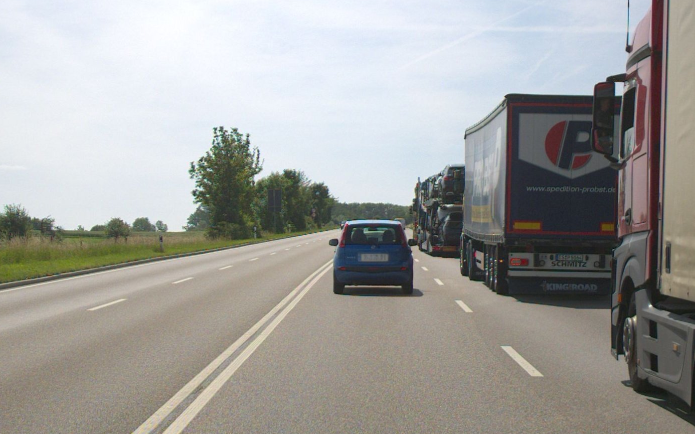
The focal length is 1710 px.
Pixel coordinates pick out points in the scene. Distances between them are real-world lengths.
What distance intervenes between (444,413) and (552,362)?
5252mm

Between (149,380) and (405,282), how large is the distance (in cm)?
1827

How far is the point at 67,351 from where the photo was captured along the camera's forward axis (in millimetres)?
19817

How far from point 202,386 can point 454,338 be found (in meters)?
7.28

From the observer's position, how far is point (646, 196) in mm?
15415

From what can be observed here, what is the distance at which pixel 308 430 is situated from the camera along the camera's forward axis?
40.6ft

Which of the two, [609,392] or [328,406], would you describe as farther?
[609,392]

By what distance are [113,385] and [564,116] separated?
60.2ft

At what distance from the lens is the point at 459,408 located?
14104mm

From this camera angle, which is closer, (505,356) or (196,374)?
(196,374)

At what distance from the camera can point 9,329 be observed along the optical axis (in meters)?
23.8

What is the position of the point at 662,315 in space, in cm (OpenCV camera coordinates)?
(265, 82, 1443)

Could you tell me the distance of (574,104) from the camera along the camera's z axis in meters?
32.7

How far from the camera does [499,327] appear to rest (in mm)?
25029

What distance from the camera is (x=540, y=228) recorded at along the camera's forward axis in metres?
32.7

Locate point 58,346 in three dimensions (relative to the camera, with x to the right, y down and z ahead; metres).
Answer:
(-3.54, 1.57, 20.77)

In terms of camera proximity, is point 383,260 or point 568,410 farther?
point 383,260

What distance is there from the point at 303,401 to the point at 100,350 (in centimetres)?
599

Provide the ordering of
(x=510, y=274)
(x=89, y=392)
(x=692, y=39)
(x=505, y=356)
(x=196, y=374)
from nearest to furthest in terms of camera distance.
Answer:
(x=692, y=39)
(x=89, y=392)
(x=196, y=374)
(x=505, y=356)
(x=510, y=274)

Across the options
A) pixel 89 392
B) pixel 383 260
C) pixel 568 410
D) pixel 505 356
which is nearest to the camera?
pixel 568 410

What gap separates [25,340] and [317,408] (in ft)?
28.3

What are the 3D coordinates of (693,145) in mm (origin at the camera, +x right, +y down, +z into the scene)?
(2657, -547, 13195)

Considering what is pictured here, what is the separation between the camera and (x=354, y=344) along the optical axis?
835 inches
